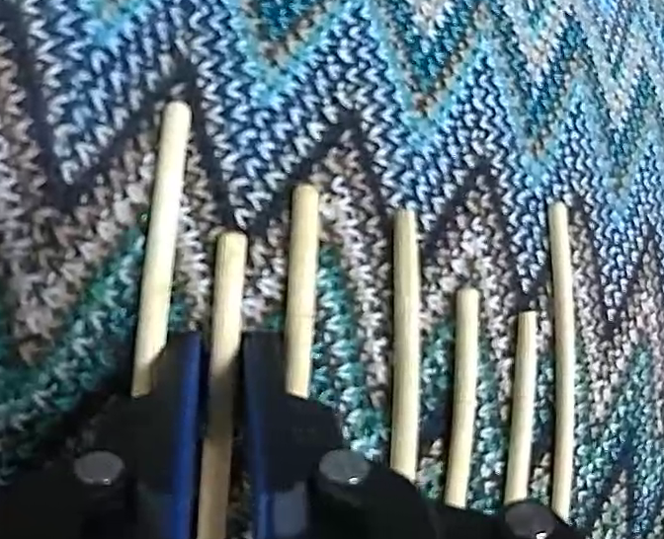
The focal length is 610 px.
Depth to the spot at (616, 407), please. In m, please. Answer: Roughly 0.183 meters.
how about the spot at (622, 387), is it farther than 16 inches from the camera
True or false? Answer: false
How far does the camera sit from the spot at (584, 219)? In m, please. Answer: Close to 0.180 meters.
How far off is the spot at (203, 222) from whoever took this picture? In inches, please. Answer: It's roughly 4.9 inches from the lens.
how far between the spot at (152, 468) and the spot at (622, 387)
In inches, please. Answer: My estimate is 6.4 inches.
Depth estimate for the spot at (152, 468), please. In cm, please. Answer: Its depth is about 7.9 centimeters.
